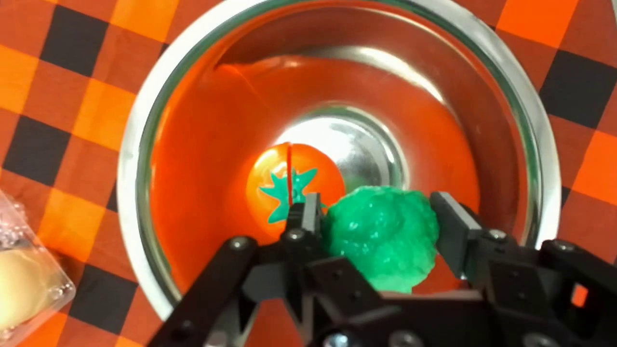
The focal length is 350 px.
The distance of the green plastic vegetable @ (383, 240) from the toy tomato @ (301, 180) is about 9 cm.
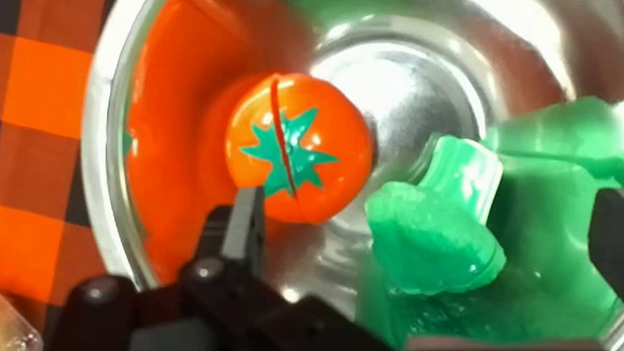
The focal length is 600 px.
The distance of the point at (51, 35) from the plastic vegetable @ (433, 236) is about 20 cm.
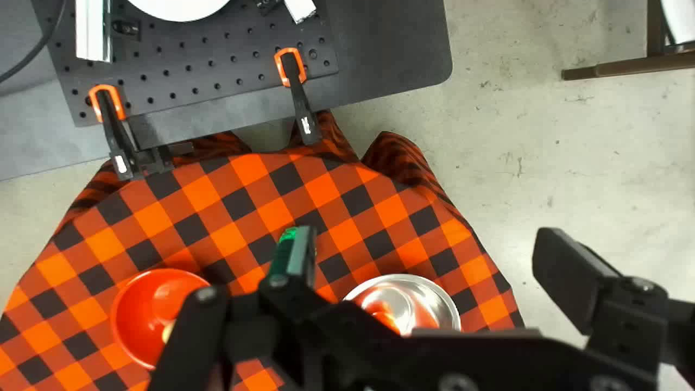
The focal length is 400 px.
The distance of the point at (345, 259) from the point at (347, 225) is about 6 cm.
